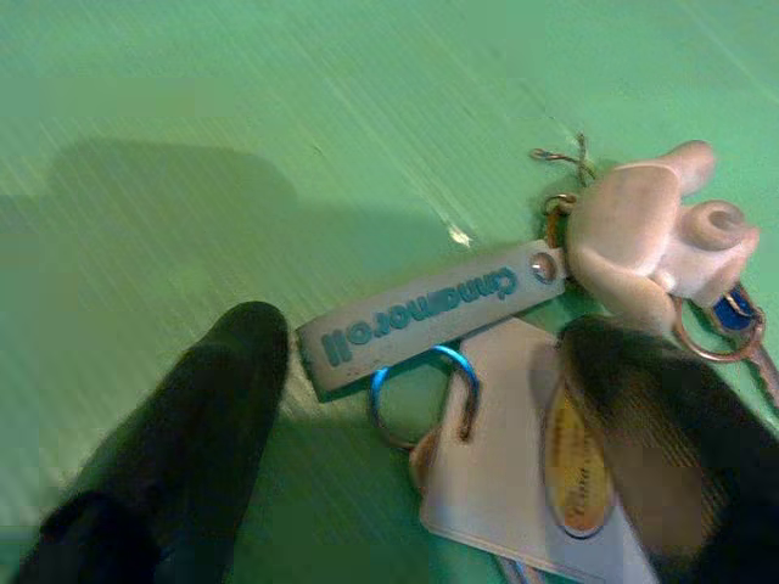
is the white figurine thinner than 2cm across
no
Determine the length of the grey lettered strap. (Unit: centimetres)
6.5cm
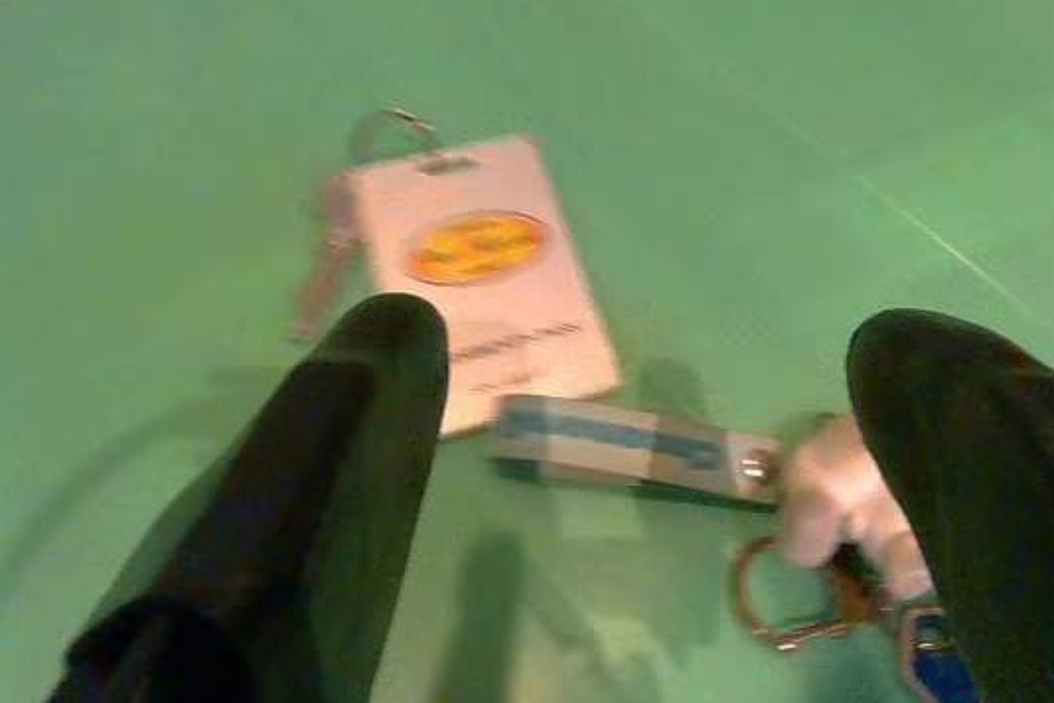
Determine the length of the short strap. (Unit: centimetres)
6.1cm
